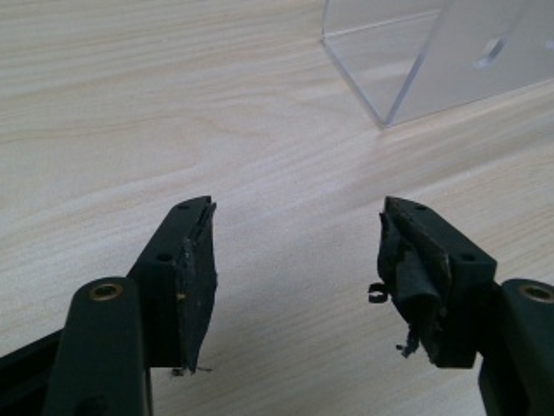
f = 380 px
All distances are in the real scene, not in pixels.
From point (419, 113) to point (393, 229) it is 4.1 inches.
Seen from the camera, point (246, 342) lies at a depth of 5.0 inches.
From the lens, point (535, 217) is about 6.4 inches away.
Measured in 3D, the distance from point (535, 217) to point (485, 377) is 4.7 inches.
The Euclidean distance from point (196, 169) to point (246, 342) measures 2.9 inches.
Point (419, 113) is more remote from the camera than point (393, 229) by 3.3 inches.
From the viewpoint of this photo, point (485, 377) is 2.7 inches away.
